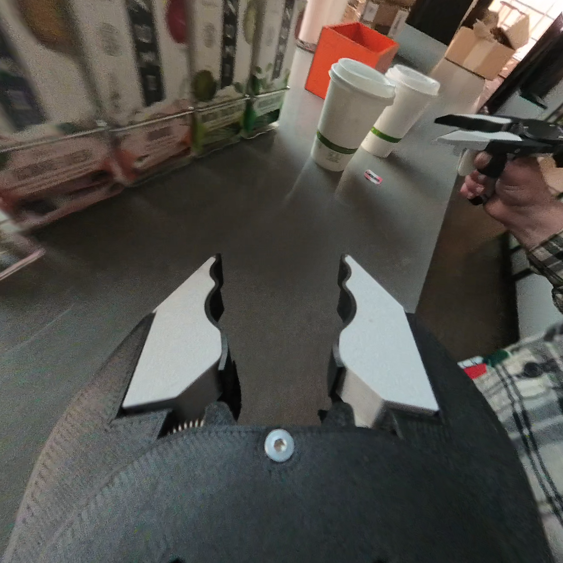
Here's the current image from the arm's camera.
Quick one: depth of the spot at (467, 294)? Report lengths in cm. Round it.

199

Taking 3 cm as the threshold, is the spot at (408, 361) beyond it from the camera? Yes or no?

yes

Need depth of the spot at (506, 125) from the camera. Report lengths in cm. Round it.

36

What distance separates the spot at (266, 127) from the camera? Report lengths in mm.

372

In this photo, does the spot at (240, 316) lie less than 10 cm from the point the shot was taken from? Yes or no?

no

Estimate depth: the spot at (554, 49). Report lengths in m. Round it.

3.89

